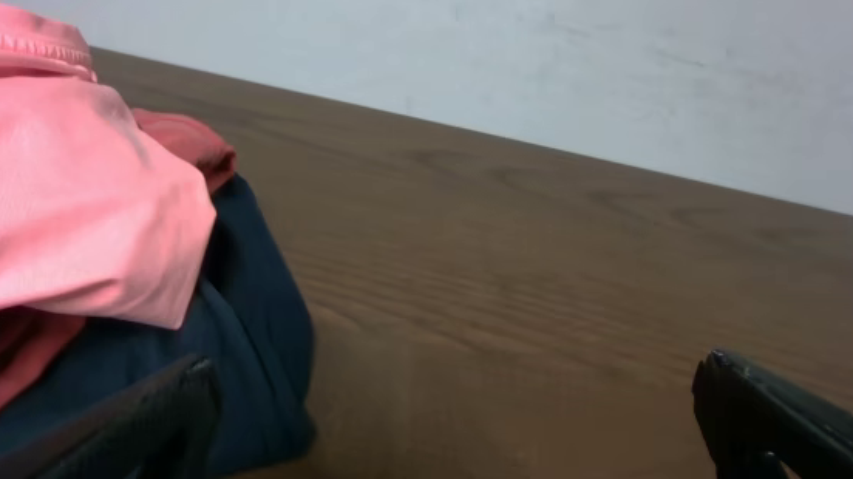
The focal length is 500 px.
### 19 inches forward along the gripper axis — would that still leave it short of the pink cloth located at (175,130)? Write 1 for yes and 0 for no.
0

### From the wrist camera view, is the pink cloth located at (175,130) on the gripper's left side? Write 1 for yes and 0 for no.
1

